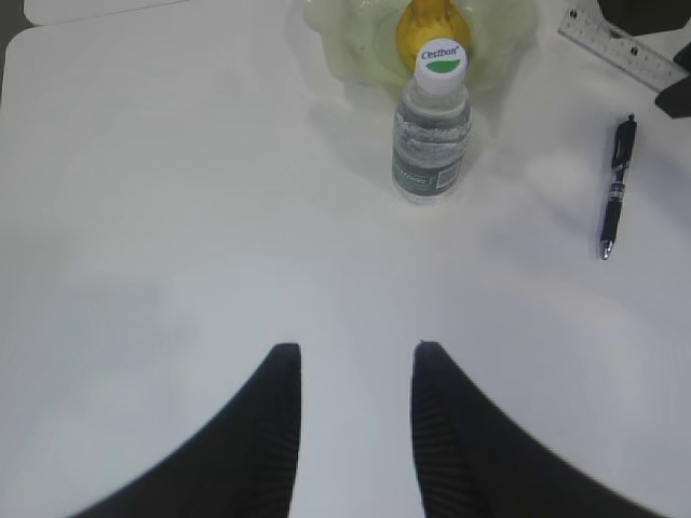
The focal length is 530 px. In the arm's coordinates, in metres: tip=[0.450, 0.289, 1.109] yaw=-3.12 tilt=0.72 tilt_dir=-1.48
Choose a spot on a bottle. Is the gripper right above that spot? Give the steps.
Bottle: pixel (433, 121)
Where the gripper would land: (374, 421)
Offset right in the image ≈ 0.045 m
Offset up in the image ≈ 0.193 m
Image right, in the arm's axes = (cos(yaw), sin(yaw)) = (cos(-3.12), sin(-3.12)) = (-1.000, -0.022)
Image up, in the arm's axes = (-sin(yaw), cos(yaw)) = (0.022, -1.000)
Move = offset right * image right + offset up * image up = 0.045 * (-1.000, -0.022) + 0.193 * (0.022, -1.000) = (-0.041, -0.194) m
New position = tip + move = (0.450, 0.289) + (-0.041, -0.194) = (0.409, 0.095) m
Length of the move = sqrt((-0.041)^2 + (-0.194)^2) = 0.198 m
Lined up (within 0.02 m)? 0.198 >= 0.02, so no
